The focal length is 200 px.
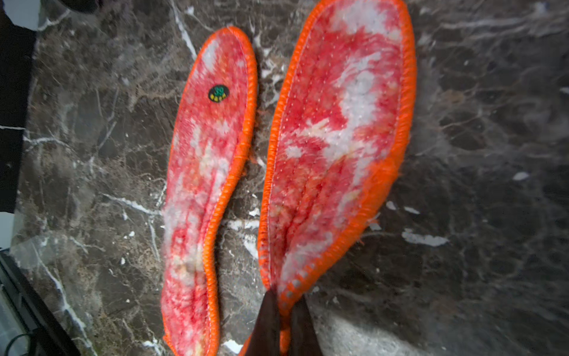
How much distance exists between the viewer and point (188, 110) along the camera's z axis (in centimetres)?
15.3

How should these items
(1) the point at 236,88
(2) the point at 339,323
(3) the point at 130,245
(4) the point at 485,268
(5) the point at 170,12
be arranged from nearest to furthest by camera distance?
(4) the point at 485,268 → (2) the point at 339,323 → (1) the point at 236,88 → (5) the point at 170,12 → (3) the point at 130,245

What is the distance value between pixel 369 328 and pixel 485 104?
115 mm

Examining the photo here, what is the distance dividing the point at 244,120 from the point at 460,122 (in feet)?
0.375

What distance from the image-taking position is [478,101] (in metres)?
0.090

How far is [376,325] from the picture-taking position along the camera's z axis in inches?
4.14

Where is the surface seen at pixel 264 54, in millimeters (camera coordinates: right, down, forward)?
(-11, -82, 137)

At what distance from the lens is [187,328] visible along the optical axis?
0.144 metres

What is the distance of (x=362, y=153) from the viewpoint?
97mm

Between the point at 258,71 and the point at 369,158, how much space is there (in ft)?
0.311

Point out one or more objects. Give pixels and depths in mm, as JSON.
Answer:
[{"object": "insole", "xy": [339, 138], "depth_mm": 105}]

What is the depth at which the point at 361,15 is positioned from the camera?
0.337 ft

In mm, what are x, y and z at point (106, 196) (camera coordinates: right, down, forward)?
(-191, 14, 218)

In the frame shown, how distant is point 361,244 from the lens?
109 mm

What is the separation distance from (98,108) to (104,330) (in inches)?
9.05

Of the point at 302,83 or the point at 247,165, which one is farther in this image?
the point at 247,165

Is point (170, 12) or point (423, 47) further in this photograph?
point (170, 12)

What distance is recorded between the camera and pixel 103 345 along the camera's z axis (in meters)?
0.216
